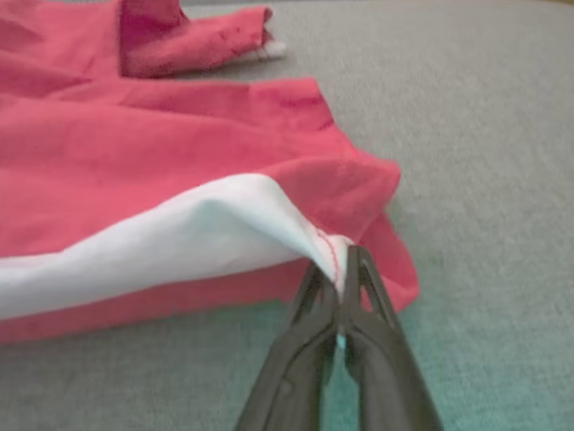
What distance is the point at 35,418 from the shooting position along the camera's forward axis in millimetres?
118

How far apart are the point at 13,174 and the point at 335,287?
0.109 m

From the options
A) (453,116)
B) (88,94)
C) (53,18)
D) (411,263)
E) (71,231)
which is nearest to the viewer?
(71,231)

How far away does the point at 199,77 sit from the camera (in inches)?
8.88

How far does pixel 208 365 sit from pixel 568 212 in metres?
0.148

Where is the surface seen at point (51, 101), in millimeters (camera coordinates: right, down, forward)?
(-80, -39, 153)

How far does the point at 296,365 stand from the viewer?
0.229 feet

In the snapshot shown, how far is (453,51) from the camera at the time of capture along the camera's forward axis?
0.843 ft

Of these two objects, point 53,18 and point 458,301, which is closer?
point 458,301

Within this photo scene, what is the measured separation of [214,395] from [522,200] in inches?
5.42

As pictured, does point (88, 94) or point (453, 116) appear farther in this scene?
point (453, 116)

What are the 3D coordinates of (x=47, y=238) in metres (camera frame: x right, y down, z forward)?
(-0.062, 0.006, 0.116)

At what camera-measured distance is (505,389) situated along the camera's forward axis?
0.375 feet

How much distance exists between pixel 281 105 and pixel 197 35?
72mm

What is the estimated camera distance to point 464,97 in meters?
0.216

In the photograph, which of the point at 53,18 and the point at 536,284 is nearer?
the point at 536,284

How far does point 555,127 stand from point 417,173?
0.285 ft

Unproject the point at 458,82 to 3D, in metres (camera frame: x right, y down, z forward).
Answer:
(0.096, -0.075, 0.227)

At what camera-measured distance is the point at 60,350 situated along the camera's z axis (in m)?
0.130

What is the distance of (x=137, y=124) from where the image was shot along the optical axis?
141 mm

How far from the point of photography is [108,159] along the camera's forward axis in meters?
0.137

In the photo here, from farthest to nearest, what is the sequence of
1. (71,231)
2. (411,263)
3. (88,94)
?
(88,94) → (411,263) → (71,231)

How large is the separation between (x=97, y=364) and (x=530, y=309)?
0.137m
